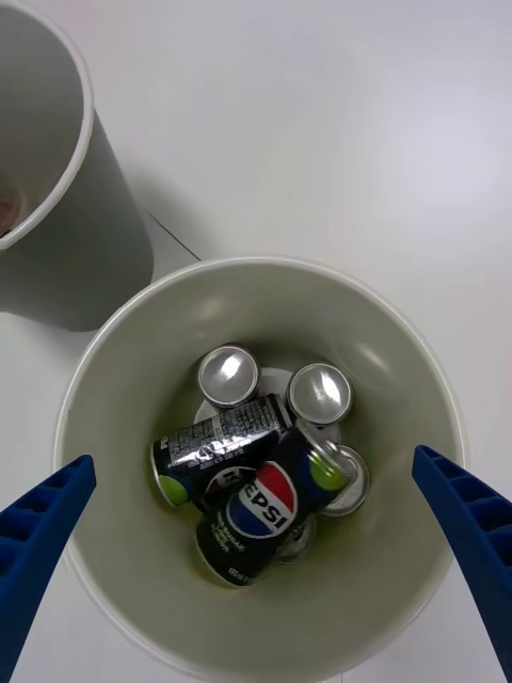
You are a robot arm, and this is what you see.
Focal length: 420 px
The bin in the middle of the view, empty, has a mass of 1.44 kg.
**Question:** Give me the depth of the surface at (172, 528). (Unit: inches) A rough figure will do.
**Answer:** 12 inches

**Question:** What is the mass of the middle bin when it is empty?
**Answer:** 1.44 kg

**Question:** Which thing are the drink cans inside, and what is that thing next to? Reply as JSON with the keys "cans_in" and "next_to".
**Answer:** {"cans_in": "round pale bin", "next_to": "another bin"}

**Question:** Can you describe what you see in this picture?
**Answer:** Several drink cans, including dark Pepsi ones, lie at the bottom of a round pale bin on a white surface, with another bin beside it and blue gripper fingers at the sides.

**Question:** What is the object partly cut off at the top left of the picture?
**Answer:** A grey bin with a pale rim

**Question:** Judging from the image, how far is the surface at (172, 528) from the can seen at (259, 502), in inches? A rough figure will do.
**Answer:** 3 inches

**Question:** Tell me whether the surface at (101, 202) is closer to the camera than the can seen at (259, 502). (yes/no)
**Answer:** no

